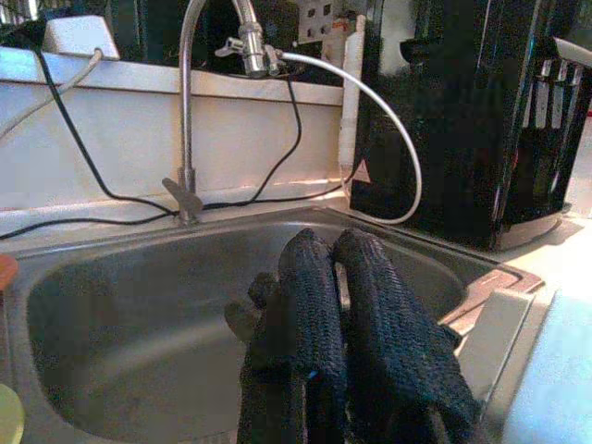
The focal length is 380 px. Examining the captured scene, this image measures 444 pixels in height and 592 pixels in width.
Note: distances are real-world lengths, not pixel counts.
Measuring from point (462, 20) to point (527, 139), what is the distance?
7.30 inches

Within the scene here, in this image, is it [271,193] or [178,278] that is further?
[271,193]

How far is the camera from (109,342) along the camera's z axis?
484 mm

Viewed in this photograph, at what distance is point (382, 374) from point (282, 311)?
0.76 inches

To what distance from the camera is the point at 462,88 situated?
0.518 metres

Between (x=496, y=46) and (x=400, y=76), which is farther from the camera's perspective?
(x=400, y=76)

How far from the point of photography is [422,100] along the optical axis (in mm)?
567

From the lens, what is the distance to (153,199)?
1.888 feet

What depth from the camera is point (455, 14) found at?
0.511m

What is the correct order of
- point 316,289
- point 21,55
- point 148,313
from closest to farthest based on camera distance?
point 316,289, point 21,55, point 148,313

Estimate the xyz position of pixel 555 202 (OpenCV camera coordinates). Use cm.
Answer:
(44.8, -3.5, 64.7)

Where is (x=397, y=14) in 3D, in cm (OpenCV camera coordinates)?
(15.4, -32.8, 58.3)

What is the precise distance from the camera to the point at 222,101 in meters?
0.618

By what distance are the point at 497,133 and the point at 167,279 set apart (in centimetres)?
49.7

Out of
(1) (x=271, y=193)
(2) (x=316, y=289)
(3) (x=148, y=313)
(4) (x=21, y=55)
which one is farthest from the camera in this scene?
(1) (x=271, y=193)

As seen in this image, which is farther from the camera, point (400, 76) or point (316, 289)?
point (400, 76)

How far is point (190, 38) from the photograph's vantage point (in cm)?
49.6

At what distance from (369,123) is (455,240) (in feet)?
0.801

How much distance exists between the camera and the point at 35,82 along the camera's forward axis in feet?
1.471

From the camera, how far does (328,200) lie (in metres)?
0.773

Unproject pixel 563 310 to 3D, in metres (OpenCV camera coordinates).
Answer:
(0.057, 0.019, 0.080)

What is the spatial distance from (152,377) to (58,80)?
0.398m

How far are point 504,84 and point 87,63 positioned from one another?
534 millimetres
